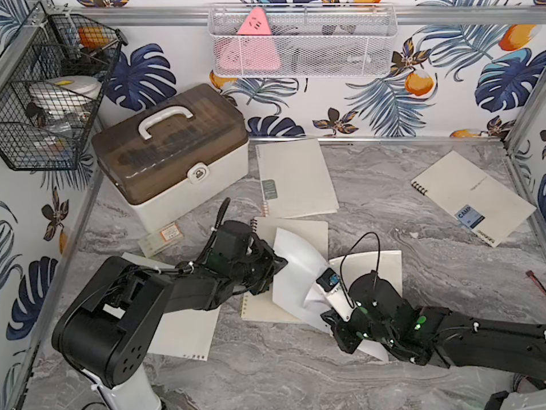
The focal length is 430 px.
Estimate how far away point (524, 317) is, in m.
0.91
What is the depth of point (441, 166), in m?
1.18
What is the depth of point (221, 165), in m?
1.01
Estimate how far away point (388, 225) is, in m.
1.06
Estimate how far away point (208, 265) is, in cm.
77.3
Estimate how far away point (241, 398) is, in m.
0.81
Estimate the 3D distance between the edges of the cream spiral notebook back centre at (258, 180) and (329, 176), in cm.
19.1
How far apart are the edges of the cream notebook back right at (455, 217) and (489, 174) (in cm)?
17.4
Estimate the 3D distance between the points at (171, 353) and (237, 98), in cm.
66.5
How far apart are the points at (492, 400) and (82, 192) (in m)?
1.06
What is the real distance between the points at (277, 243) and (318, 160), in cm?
33.0
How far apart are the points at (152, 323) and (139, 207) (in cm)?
47.2
